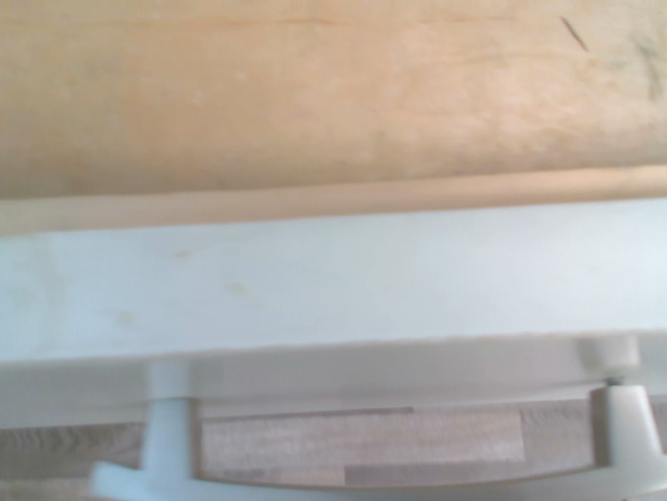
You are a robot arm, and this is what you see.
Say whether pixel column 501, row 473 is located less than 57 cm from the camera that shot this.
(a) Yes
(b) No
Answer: (b)
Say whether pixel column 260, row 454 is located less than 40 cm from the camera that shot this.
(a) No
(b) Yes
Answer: (a)
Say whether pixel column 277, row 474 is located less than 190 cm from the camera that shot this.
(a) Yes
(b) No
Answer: (a)
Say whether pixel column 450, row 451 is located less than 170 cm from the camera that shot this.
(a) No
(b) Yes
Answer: (b)
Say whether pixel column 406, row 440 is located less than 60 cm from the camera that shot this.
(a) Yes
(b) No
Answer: (b)
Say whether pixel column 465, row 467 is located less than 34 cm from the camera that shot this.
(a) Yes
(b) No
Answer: (b)
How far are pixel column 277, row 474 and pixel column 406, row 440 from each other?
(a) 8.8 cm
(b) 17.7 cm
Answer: (b)
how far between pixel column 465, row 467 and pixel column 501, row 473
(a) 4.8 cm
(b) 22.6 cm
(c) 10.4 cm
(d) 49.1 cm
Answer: (a)
